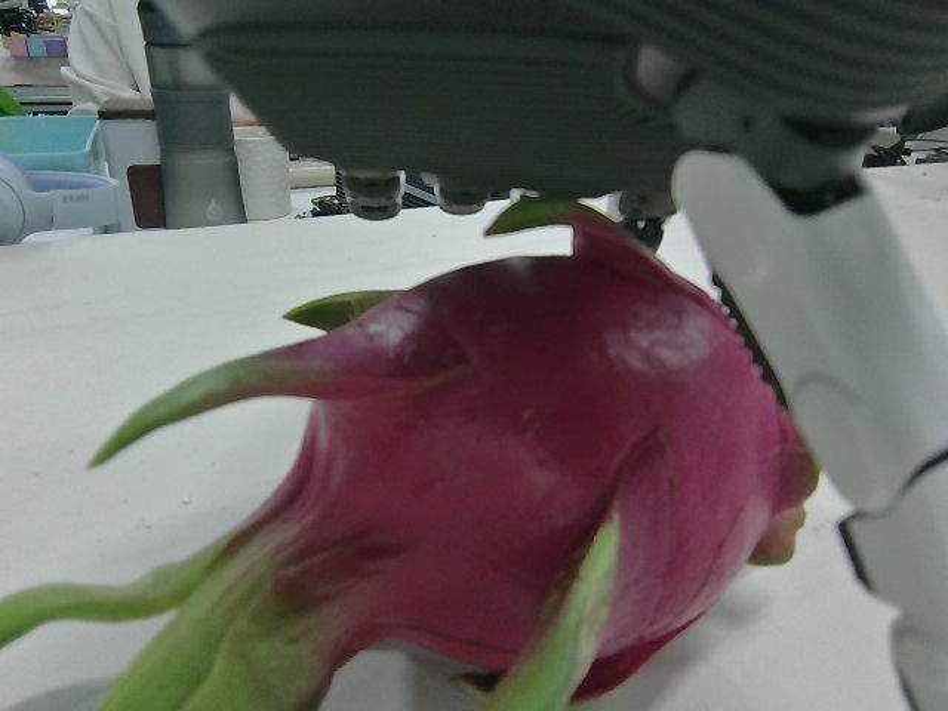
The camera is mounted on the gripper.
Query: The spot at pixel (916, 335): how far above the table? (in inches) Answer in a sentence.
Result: It's 5 inches up.
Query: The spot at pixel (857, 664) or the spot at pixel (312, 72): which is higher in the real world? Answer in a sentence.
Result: It's the spot at pixel (312, 72).
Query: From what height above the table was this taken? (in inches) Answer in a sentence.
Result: It's 6 inches up.
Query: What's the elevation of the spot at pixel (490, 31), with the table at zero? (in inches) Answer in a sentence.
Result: It's 6 inches up.
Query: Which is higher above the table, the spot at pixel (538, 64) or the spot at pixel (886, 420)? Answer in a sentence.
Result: It's the spot at pixel (538, 64).
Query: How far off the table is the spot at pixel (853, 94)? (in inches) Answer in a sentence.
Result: Its height is 6 inches.
